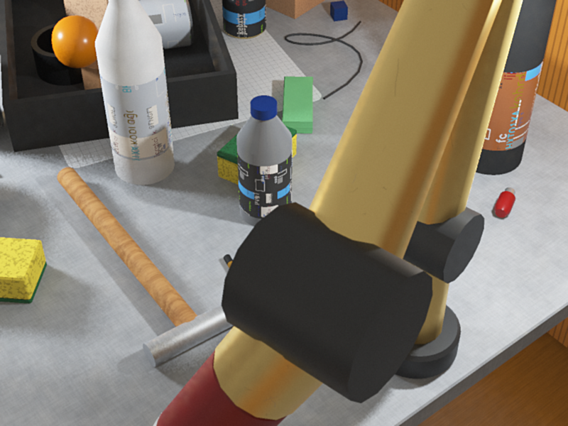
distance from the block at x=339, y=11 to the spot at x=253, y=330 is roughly 1.074 m
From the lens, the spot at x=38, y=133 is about 1.222 m away.
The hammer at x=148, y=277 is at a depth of 1.034 m.
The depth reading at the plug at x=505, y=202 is 1.128 m.
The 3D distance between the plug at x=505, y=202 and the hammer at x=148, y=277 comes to 0.433 m.
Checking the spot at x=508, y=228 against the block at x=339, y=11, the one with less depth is the spot at x=508, y=228.
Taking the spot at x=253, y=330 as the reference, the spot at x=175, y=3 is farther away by 0.907 m.
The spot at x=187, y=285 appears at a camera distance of 1.057 m.
